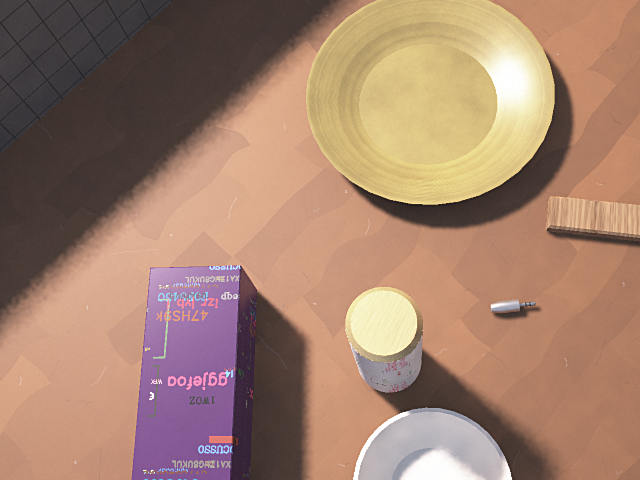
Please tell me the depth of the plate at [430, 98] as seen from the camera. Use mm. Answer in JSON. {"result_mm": 728}
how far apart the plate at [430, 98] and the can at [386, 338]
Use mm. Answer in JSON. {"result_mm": 292}
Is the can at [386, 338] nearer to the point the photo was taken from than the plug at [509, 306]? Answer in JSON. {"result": true}
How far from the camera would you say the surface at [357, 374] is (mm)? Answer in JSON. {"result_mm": 651}
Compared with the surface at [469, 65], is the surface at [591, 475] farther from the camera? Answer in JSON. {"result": false}
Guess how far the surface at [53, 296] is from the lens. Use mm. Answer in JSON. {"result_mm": 706}
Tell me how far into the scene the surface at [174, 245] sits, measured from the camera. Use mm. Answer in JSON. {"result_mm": 710}
